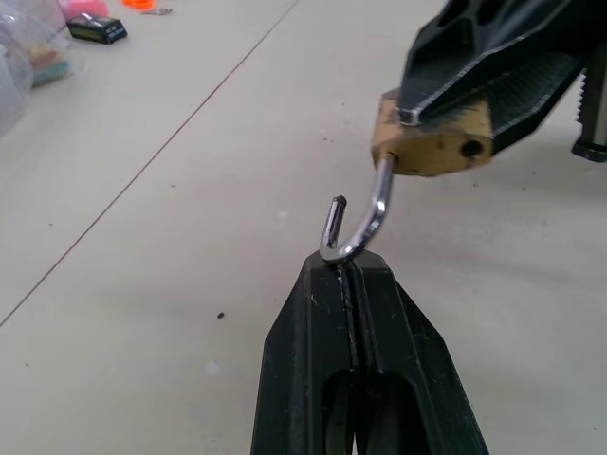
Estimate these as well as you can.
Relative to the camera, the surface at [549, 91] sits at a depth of 3.1 inches.
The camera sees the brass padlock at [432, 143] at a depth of 3.1 inches.
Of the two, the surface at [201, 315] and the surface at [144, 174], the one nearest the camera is the surface at [201, 315].
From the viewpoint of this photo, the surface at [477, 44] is 3.1 inches away.
